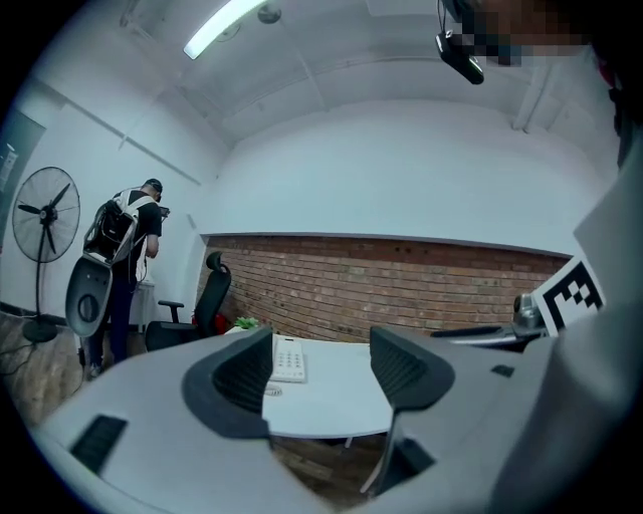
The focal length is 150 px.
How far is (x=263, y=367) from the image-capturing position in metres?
0.074

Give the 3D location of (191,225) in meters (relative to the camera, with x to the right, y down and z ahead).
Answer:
(-1.778, -0.420, 1.669)

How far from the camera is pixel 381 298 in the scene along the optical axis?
3.037 feet

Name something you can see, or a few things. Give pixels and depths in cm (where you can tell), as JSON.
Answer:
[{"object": "person", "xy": [132, 236]}, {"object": "telephone", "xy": [290, 358], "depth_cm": 46.8}]

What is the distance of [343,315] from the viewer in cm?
98.5

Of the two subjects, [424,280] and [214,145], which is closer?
[424,280]

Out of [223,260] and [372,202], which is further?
[223,260]

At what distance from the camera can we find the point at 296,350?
0.519 m

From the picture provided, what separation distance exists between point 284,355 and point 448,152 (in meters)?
1.606

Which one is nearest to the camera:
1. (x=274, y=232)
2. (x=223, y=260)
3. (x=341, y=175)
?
(x=341, y=175)

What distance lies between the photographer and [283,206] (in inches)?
48.18

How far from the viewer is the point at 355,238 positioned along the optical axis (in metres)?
1.087

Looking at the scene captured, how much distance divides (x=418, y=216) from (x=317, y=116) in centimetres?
165.5

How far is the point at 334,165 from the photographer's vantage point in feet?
3.731

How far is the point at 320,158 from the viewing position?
1.209 m

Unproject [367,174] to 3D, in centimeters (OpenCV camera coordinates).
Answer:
(32.8, -60.2, 100.8)

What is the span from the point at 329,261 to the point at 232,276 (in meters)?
1.078

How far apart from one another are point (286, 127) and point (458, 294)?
244.5 centimetres
